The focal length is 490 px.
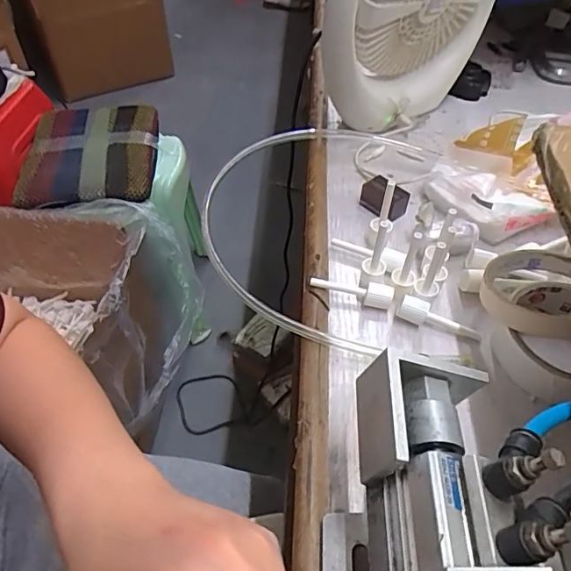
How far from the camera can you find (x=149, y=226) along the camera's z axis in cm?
85.2

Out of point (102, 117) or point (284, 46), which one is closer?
point (102, 117)

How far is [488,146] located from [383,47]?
0.14 m

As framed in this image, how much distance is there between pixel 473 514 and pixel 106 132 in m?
0.99

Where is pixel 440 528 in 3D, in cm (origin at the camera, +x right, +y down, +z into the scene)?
(6.1, 9.6, 19.4)

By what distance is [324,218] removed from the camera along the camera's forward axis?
45.2 centimetres

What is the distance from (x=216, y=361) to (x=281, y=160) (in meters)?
0.70

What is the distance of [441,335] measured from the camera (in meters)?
0.38

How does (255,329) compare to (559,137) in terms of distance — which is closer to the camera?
(559,137)

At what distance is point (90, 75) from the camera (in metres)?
1.85

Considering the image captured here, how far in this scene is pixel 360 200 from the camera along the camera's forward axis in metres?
0.48

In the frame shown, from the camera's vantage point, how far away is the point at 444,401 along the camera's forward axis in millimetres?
253

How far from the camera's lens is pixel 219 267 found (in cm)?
38.8

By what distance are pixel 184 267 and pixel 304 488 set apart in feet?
2.15

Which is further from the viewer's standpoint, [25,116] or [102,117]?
[25,116]

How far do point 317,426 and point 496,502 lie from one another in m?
0.13

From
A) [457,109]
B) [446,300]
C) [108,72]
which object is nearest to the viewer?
[446,300]

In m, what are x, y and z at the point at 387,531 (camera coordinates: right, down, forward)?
(0.046, 0.112, 0.223)

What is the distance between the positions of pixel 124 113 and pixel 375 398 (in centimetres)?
98.4

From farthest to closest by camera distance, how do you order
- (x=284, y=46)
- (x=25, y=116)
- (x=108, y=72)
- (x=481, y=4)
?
(x=284, y=46) > (x=108, y=72) > (x=25, y=116) > (x=481, y=4)

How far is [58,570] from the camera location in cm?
37.3

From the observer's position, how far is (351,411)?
33.3 centimetres

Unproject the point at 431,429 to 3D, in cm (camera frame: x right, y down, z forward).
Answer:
(7.2, 7.1, 24.4)
